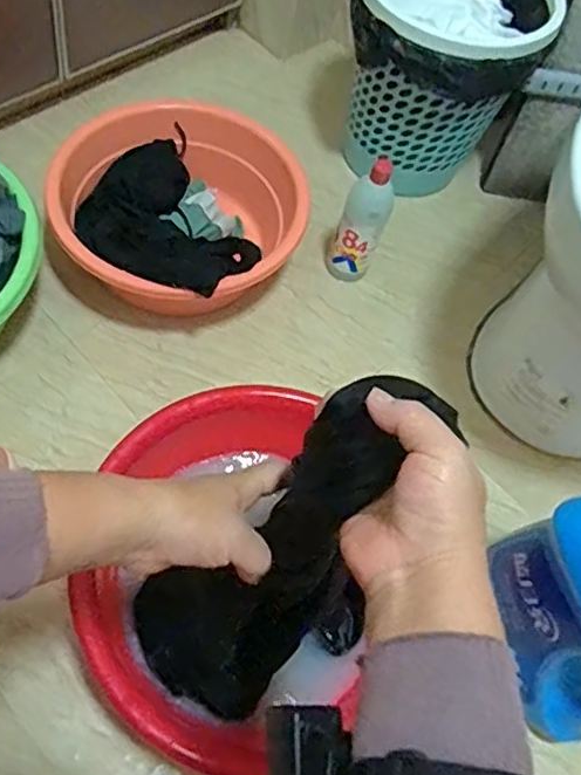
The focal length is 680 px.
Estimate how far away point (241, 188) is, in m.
0.885
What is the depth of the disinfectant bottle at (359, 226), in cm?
93.0
